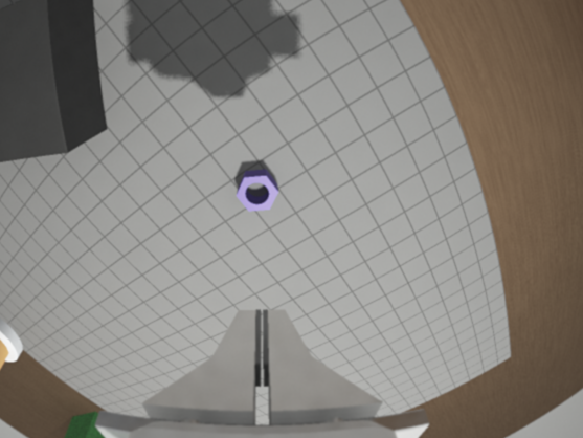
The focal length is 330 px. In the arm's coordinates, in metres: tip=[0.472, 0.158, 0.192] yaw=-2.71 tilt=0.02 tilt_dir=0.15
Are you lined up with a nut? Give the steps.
Nut: pixel (255, 200)
Spot straight below the gripper: (264, 185)
Offset right in the image ≈ -0.007 m
Offset up in the image ≈ -0.008 m
Image right, in the arm's axes = (cos(yaw), sin(yaw)) = (cos(-2.71), sin(-2.71)) = (-0.908, -0.418)
Image up, in the arm's axes = (-sin(yaw), cos(yaw)) = (0.418, -0.908)
Move = offset right × image right + offset up × image up = -0.007 × (-0.908, -0.418) + (-0.008) × (0.418, -0.908) = (0.003, 0.010) m
Goal = tip + move = (0.472, 0.158) + (0.003, 0.010) = (0.475, 0.168) m
Length of the move = √(0.003² + 0.010²) = 0.010 m
Lined up (within 0.02 m)? 0.010 < 0.02, so yes
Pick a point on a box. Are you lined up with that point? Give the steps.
Box: pixel (20, 82)
Spot straight below the gripper: (264, 185)
Offset right in the image ≈ -0.143 m
Offset up in the image ≈ 0.097 m
Image right, in the arm's axes = (cos(yaw), sin(yaw)) = (cos(-2.71), sin(-2.71)) = (-0.908, -0.418)
Image up, in the arm's axes = (-sin(yaw), cos(yaw)) = (0.418, -0.908)
Move = offset right × image right + offset up × image up = -0.143 × (-0.908, -0.418) + 0.097 × (0.418, -0.908) = (0.170, -0.028) m
Goal = tip + move = (0.472, 0.158) + (0.170, -0.028) = (0.642, 0.130) m
Length of the move = √(0.170² + (-0.028)²) = 0.172 m
Lined up (within 0.02 m)? 0.172 ≥ 0.02, so no
